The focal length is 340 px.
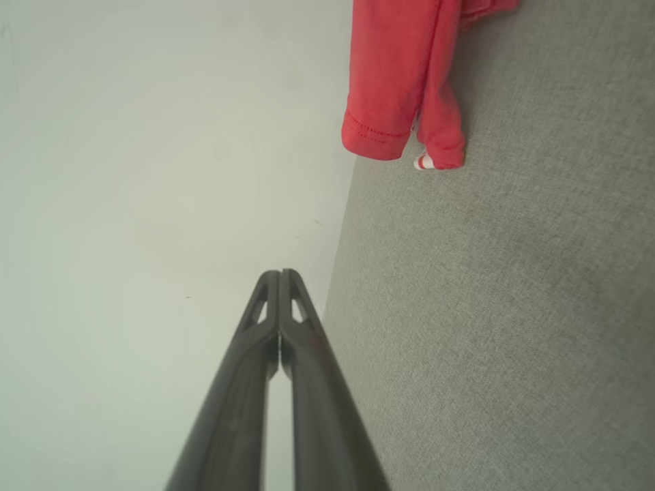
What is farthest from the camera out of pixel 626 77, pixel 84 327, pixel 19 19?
pixel 84 327

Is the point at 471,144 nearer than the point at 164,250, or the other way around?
the point at 471,144

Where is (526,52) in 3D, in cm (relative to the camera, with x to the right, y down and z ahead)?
(11.4, -11.1, 20.9)

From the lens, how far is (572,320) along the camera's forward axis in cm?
15.9

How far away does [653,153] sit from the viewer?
139 millimetres

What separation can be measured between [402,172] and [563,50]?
0.168 meters

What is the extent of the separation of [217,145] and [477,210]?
400 mm

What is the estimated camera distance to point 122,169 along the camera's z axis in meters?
0.482

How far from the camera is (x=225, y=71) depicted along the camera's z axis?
47.4 centimetres

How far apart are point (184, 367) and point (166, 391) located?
0.068 metres

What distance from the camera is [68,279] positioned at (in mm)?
514

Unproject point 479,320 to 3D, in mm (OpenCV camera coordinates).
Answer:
(92, 46, 211)

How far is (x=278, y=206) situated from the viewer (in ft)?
1.808

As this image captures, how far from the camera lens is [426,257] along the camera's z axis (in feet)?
0.913

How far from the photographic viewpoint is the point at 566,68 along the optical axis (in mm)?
182

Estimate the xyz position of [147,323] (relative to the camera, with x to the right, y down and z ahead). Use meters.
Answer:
(-0.324, 0.139, 0.562)

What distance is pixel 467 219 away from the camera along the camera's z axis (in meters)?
0.237

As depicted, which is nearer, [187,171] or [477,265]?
[477,265]

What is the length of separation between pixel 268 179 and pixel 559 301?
44.1 centimetres

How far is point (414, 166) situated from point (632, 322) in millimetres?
213

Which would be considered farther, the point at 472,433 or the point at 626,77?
the point at 472,433

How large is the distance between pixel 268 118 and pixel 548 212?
1.369 ft

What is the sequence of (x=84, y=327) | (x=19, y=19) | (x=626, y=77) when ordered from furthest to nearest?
(x=84, y=327) > (x=19, y=19) > (x=626, y=77)
